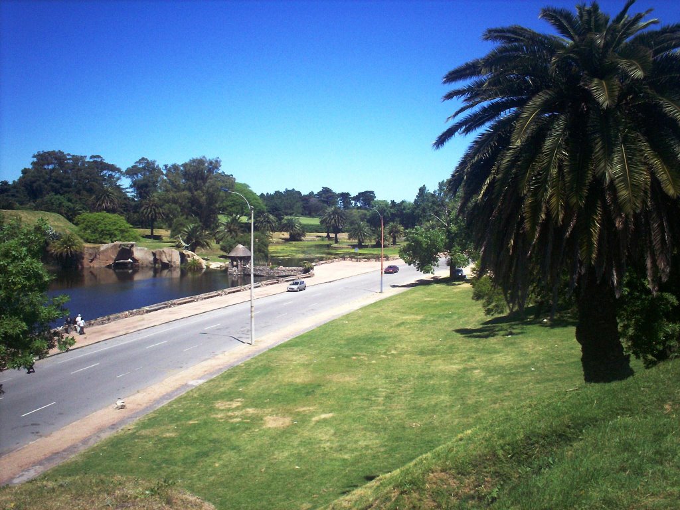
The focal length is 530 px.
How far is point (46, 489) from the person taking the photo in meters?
10.7

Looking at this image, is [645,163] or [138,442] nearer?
[645,163]

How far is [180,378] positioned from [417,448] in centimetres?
1415

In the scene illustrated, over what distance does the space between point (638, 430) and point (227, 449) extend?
1165 cm

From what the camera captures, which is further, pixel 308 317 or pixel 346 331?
pixel 308 317

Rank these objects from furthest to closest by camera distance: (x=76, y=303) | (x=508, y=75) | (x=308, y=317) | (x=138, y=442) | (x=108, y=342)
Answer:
(x=76, y=303), (x=308, y=317), (x=108, y=342), (x=138, y=442), (x=508, y=75)

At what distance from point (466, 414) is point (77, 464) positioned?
11612 mm

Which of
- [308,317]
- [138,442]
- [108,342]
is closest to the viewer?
[138,442]

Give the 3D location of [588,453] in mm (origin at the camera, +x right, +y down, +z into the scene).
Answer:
(3745, 2995, 7980)

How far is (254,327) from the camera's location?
38.4 m

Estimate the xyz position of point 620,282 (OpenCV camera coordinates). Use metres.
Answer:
(5.85, 0.57, 11.05)

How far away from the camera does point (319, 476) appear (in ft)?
44.6

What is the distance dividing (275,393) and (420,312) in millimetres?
21421

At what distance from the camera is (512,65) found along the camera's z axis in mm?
12445

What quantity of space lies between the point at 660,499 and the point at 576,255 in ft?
17.2

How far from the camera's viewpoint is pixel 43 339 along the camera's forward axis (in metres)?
14.8

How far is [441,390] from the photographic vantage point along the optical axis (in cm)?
1995

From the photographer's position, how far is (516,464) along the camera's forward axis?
825cm

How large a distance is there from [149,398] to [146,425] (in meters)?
3.52

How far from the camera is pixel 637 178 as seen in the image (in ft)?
33.3

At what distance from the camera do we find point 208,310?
47.9 metres

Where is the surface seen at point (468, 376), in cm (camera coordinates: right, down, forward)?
(515, 488, 2122)
